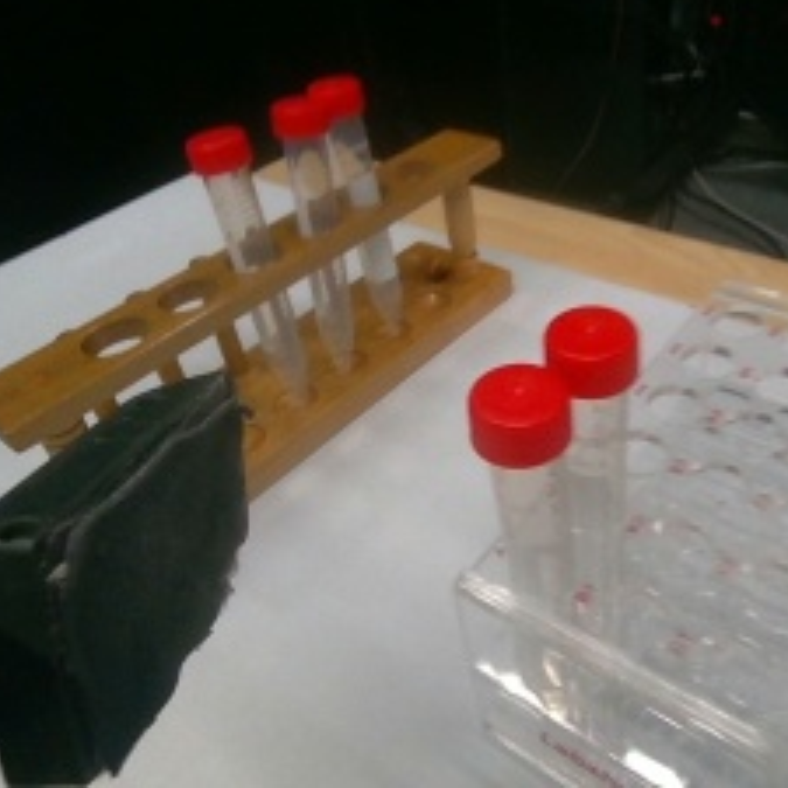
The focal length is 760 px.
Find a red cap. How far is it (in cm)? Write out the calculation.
Position in the image: (520, 394)
Endpoints: (520, 365), (520, 467)
Size in the image = 467 - 365 = 102 px
Real size ≈ 2.1 cm
Distance from the camera = focal length · real size / size in the image = 760 · 2.1 / 102 = 15.6 cm
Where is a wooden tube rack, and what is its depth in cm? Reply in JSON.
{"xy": [40, 401], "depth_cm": 22.9}
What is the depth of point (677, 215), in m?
1.77
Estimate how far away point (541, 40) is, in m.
1.46
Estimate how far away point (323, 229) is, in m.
0.30
